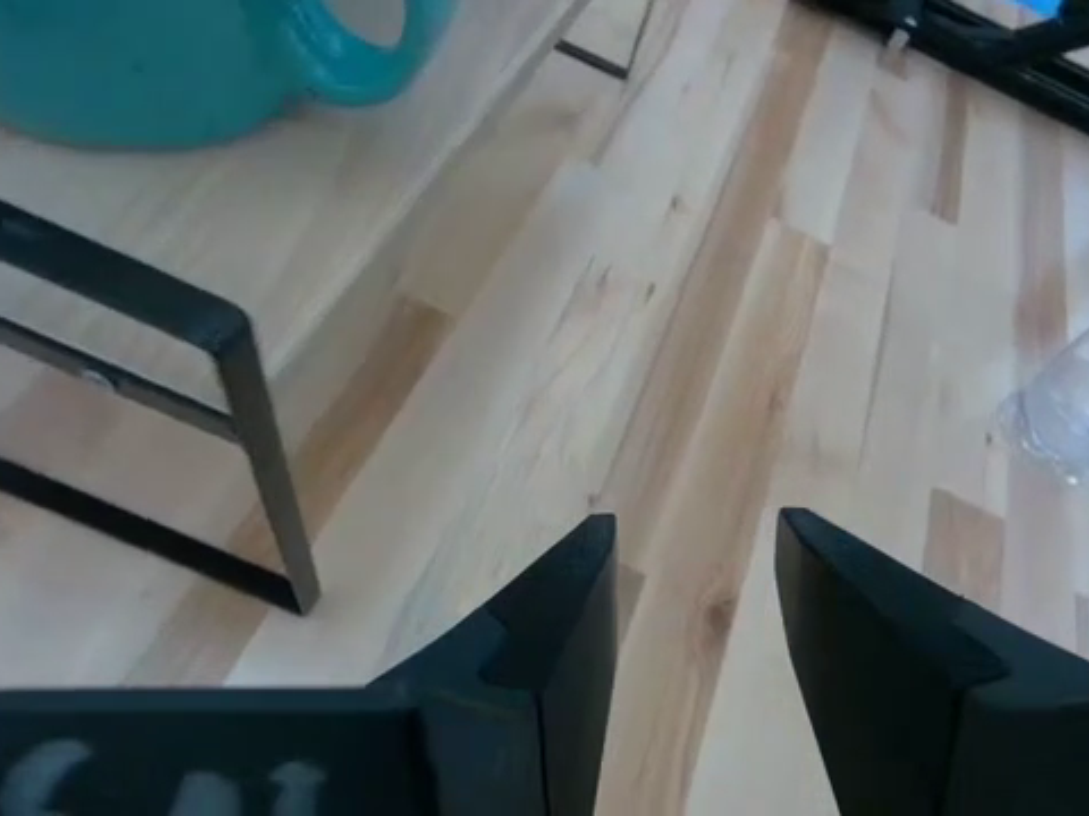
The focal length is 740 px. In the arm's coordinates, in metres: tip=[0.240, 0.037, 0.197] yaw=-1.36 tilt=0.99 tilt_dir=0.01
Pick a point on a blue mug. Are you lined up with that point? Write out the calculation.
Blue mug: at (157, 75)
Going straight down, the gripper lands at: (496, 771)
Error right in the picture ~ -0.117 m
Error up in the picture ~ 0.115 m
Picture right, in the arm's axes = (cos(yaw), sin(yaw)) = (cos(-1.36), sin(-1.36)) = (0.209, -0.978)
Picture up, in the arm's axes = (-sin(yaw), cos(yaw)) = (0.978, 0.209)
Move = error right * picture right + error up * picture up = -0.117 * (0.209, -0.978) + 0.115 * (0.978, 0.209) = (0.088, 0.138) m
Goal = tip + move = (0.240, 0.037) + (0.088, 0.138) = (0.328, 0.175) m
Distance to move = sqrt(0.088**2 + 0.138**2) = 0.164 m
Lined up (within 0.02 m)? 0.164 >= 0.02, so no
